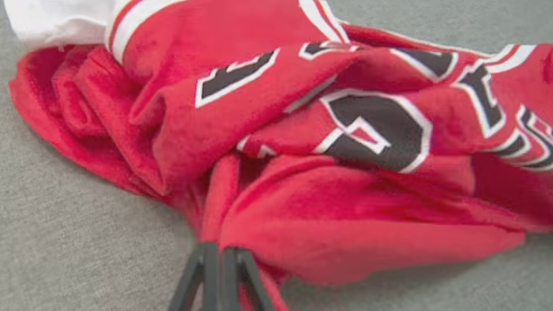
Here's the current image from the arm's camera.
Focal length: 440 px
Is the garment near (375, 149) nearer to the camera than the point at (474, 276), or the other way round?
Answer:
garment near (375, 149)
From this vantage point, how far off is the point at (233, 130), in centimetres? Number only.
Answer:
15.7
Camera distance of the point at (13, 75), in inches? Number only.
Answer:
10.1
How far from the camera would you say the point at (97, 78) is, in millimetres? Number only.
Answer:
211
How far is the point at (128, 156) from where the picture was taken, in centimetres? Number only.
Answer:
19.8
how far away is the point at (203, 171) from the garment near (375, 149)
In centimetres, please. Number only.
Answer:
6.2
